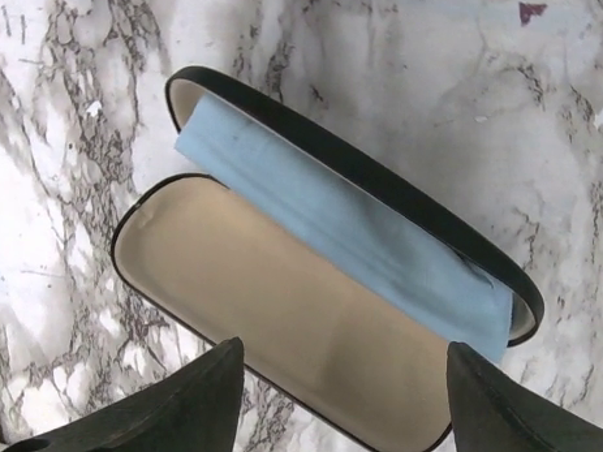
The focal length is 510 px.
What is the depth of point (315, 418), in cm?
26.3
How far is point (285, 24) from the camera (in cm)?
20.3
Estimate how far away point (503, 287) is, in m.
0.17
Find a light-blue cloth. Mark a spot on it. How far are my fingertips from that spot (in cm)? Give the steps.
Where the fingertips would meet: at (344, 353), depth ≈ 14.9 cm
Light-blue cloth: at (373, 244), depth ≈ 18.2 cm
Forward = object depth - fingertip depth = 18.2 - 14.9 = 3.3 cm
Right of the fingertips ≈ 0.9 cm
Down from the fingertips ≈ -3.5 cm
Straight-line distance = √(forward² + right² + down²) = √(3.3² + 0.9² + (-3.5)²) = 4.9 cm
